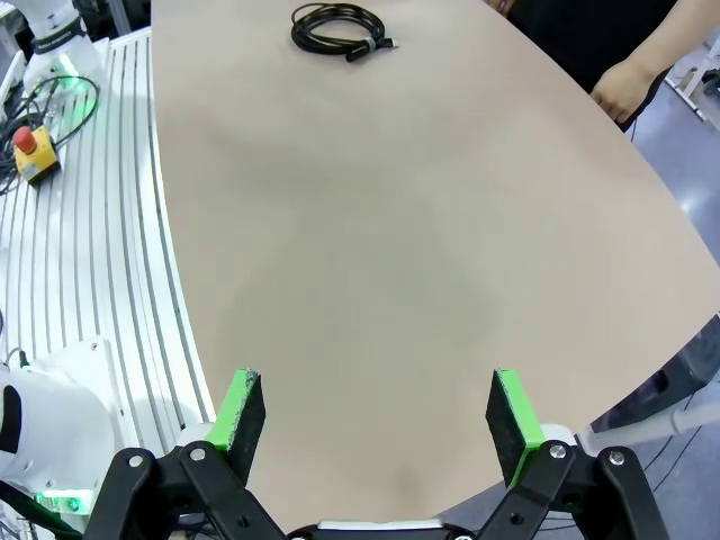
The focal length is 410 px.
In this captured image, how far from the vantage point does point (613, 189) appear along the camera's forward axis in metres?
0.425

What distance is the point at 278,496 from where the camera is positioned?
0.269m

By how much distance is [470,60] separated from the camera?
0.516 metres

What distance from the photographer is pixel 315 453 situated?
0.286 meters

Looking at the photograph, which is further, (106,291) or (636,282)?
(106,291)

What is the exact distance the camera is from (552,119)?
470 mm

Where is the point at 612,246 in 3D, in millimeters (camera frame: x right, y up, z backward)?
(275, 37, -387)

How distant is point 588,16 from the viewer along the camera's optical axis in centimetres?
54.8

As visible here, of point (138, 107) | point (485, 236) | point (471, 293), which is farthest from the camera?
point (138, 107)

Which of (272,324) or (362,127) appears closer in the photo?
(272,324)

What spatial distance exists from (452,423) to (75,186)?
0.678 meters

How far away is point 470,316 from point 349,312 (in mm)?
105

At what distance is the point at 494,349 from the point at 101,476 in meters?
0.445

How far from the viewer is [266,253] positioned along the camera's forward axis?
35.7 cm

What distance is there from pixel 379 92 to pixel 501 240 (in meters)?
0.239

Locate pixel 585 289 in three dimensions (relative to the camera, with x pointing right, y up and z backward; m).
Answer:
(0.222, -0.009, -0.361)

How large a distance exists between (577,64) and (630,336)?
1.911 feet

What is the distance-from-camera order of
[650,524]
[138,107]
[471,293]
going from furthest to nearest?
[138,107]
[471,293]
[650,524]

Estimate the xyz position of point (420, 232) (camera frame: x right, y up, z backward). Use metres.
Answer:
(0.055, 0.045, -0.376)

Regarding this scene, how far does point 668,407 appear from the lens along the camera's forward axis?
0.950 metres

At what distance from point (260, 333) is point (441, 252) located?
177mm

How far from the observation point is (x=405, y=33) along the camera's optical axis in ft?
1.766

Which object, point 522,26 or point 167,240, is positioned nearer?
point 167,240
